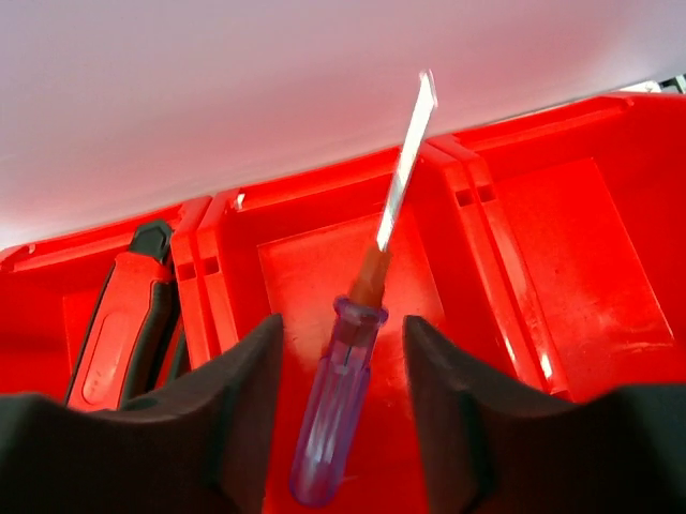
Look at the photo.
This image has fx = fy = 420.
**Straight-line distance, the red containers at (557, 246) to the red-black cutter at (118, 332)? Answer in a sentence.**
A straight line from the red containers at (557, 246) to the red-black cutter at (118, 332) would be 24.3 centimeters long.

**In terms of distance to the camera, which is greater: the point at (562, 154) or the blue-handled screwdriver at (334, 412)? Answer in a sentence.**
Out of the point at (562, 154) and the blue-handled screwdriver at (334, 412), the one further from the camera is the point at (562, 154).

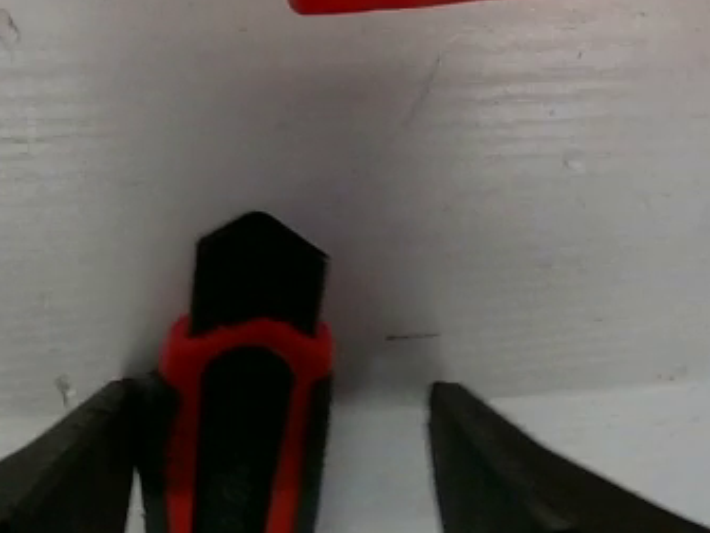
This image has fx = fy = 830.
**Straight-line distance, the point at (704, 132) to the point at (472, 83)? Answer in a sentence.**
A straight line from the point at (704, 132) to the point at (472, 83) would be 3.9 centimeters long.

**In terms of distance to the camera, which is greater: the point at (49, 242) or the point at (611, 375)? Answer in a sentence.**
Out of the point at (49, 242) and the point at (611, 375), the one further from the camera is the point at (611, 375).

